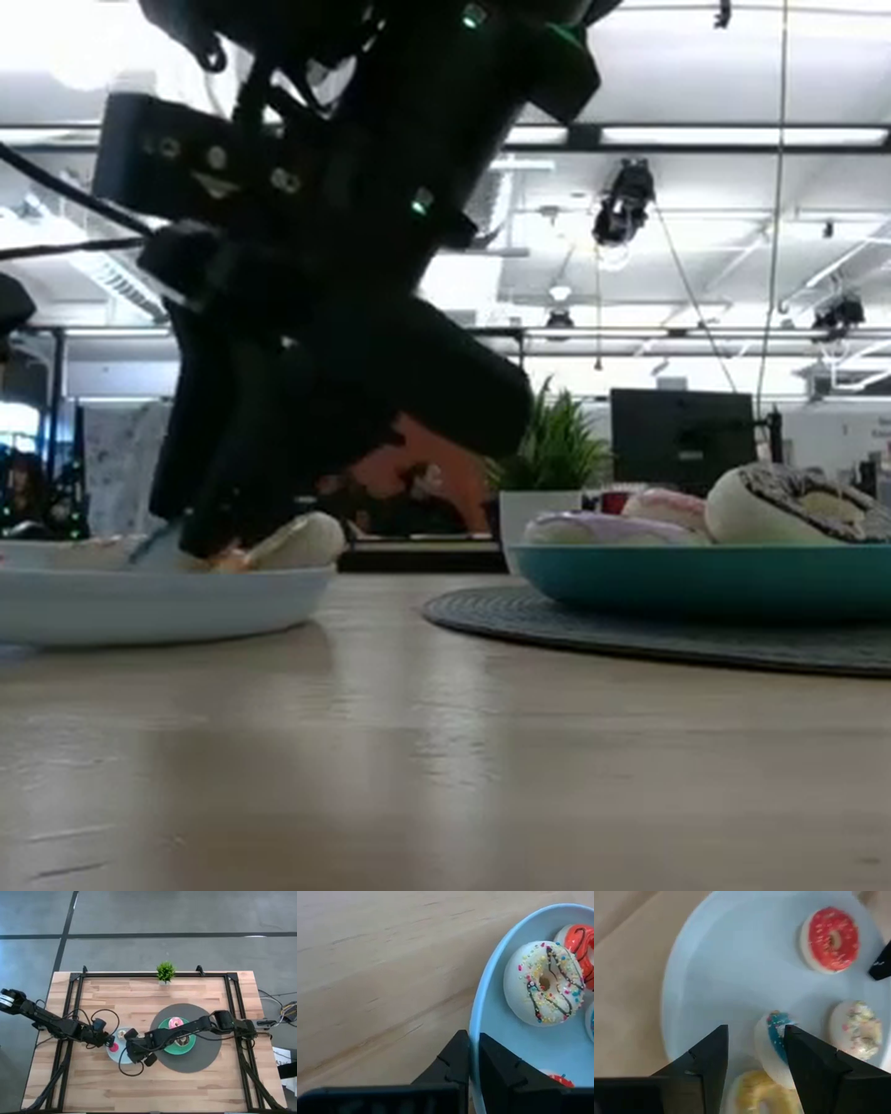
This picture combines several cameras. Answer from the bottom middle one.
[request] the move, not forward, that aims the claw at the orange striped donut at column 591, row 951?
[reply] Right 75mm / up 40mm
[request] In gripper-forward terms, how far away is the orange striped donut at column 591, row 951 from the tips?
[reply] Approx. 42mm
